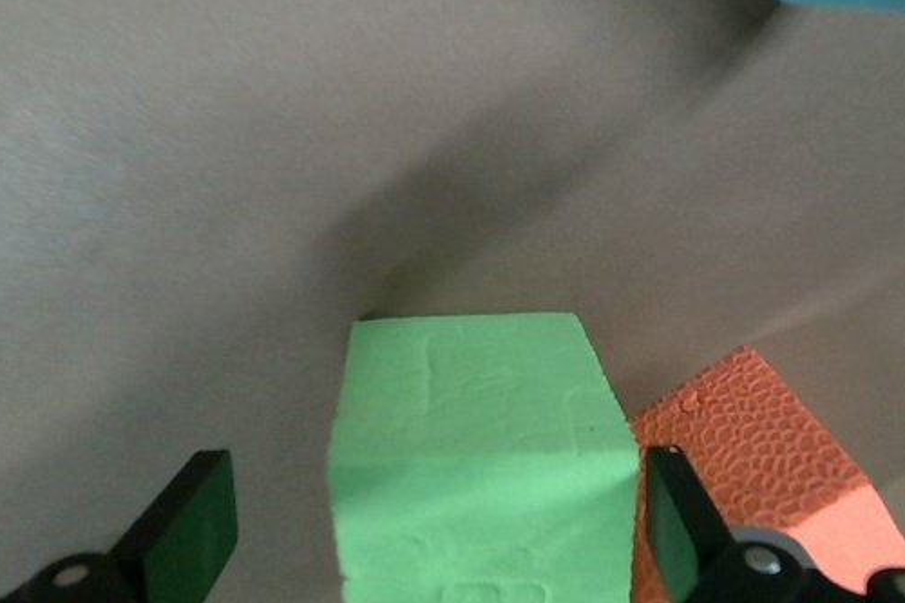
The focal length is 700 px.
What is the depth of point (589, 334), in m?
0.19
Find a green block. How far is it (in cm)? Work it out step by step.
Position in the image: (480, 466)
Edge pixels: (330, 473), (636, 473)
Span in pixels = 636 − 330 = 306 px
True span ≈ 5.6 cm
Distance from the camera = focal length × true span ÷ span in pixels = 700 × 5.6 ÷ 306 = 12.8 cm
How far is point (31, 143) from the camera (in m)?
0.17
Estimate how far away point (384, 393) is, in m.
0.15
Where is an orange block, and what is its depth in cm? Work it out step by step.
Position in the image: (770, 466)
Edge pixels: (738, 524), (833, 440)
Span in pixels = √((833 − 738)² + (524 − 440)²) = 127 px
True span ≈ 2.9 cm
Distance from the camera = focal length × true span ÷ span in pixels = 700 × 2.9 ÷ 127 = 16.0 cm
